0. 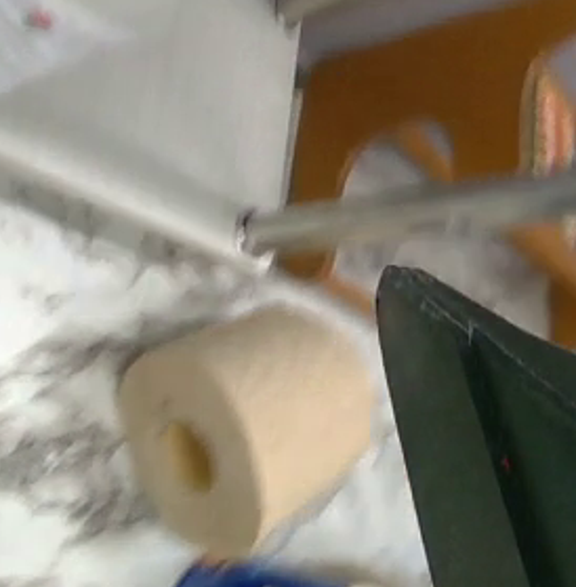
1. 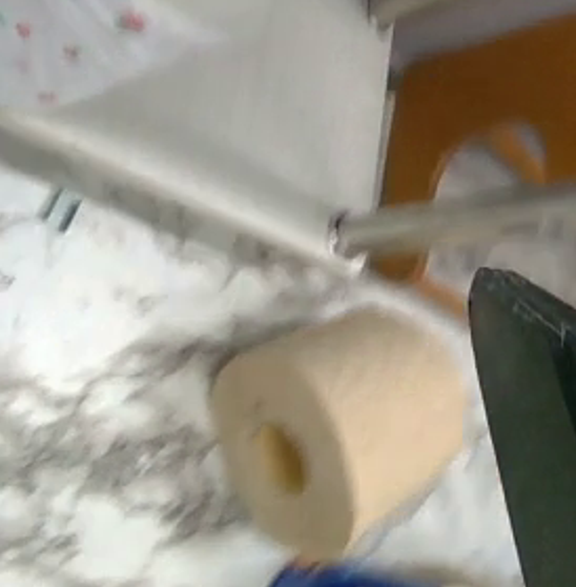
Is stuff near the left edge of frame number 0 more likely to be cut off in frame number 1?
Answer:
no
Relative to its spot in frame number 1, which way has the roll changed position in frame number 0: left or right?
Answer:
left
